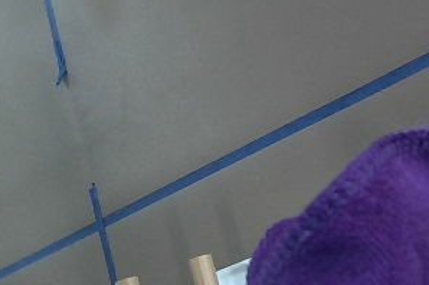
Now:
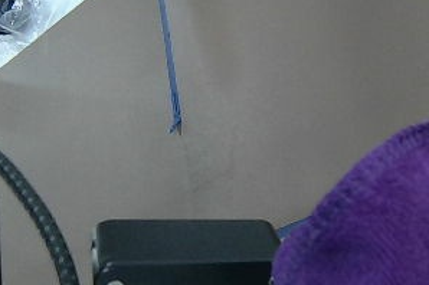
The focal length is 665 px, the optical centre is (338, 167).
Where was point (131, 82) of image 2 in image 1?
[11, 33]
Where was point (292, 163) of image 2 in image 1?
[185, 110]
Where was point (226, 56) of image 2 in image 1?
out of view
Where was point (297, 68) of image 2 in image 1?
[181, 8]
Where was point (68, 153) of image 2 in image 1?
out of view
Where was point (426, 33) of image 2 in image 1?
out of view
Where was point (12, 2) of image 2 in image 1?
out of view
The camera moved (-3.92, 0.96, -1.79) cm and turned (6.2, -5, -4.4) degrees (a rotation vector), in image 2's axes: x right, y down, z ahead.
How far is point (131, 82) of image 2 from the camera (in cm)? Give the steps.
Match in image 1: (11, 33)
Lens distortion: small
Without the rotation = (11, 33) rotated by (-6.2, 5, 4.4) degrees = (93, 89)
Shift in x = 93 - 131 = -38 px
Pixels from centre = 93 - 338 = -245 px
Depth = (focal length * move right - pixels from centre * move ahead) / shift = (665 * (-3.92) - (-245) * (-1.79)) / (-38) = (-2606.8 - 438.55) / (-38) = -3045.35 / (-38) = 80.1 cm
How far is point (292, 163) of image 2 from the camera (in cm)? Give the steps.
Match in image 1: (185, 110)
Lens distortion: small
Without the rotation = (185, 110) rotated by (-6.2, 5, 4.4) degrees = (248, 173)
Shift in x = 248 - 292 = -44 px
Pixels from centre = 248 - 338 = -90 px
Depth = (focal length * move right - pixels from centre * move ahead) / shift = (665 * (-3.92) - (-90) * (-1.79)) / (-44) = (-2606.8 - 161.1) / (-44) = -2767.9 / (-44) = 62.9 cm
